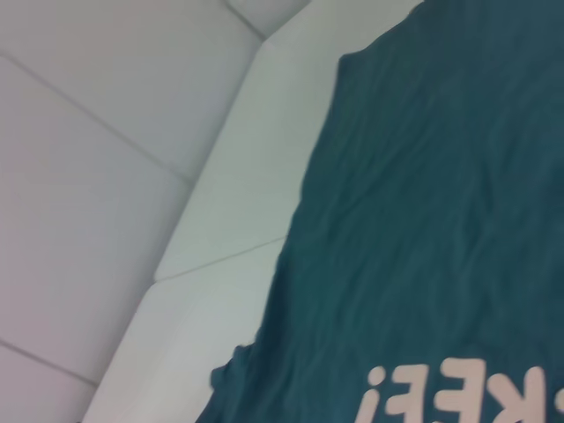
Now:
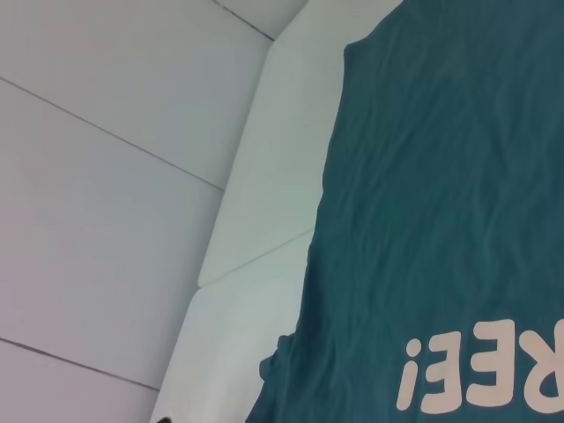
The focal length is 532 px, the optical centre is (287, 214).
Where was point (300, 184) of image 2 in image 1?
[275, 190]
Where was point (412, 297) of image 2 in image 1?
[381, 323]
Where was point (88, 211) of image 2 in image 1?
[49, 189]
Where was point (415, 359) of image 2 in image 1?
[377, 387]
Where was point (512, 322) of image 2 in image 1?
[483, 362]
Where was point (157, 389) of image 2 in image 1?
[95, 385]
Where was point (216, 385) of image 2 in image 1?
[162, 387]
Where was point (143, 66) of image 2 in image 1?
[127, 46]
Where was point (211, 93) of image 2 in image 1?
[194, 84]
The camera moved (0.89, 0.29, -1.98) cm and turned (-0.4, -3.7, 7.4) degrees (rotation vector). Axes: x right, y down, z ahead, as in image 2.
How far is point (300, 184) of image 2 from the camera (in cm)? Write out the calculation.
Same point in image 1: (275, 190)
Lens distortion: small
Without the rotation = (275, 190) rotated by (0.4, 3.7, -7.4) degrees = (306, 186)
Disparity in x = 306 − 300 = 6 px, too small to triangulate
Estimated depth ≈ 71.8 cm
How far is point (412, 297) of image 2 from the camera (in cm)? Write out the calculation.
Same point in image 1: (381, 323)
Lens distortion: small
Without the rotation = (381, 323) rotated by (0.4, 3.7, -7.4) degrees = (430, 305)
Disparity in x = 430 − 412 = 18 px
Pixels from centre = 430 − 287 = 143 px
Depth = (focal length × move right − pixels from centre × move ahead) ÷ disparity = (532 × 0.89 − 143 × (-1.98)) ÷ 18 = (473.48 − (-283.14)) ÷ 18 = 756.62 ÷ 18 = 42.0 cm
